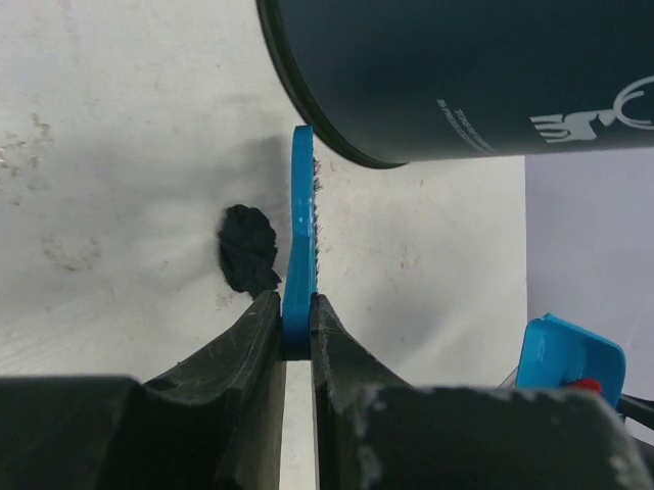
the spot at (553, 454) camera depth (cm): 3.1
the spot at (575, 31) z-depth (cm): 16.9
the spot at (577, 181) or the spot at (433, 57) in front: spot at (433, 57)
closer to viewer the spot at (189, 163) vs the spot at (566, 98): spot at (566, 98)
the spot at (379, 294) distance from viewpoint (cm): 36.5
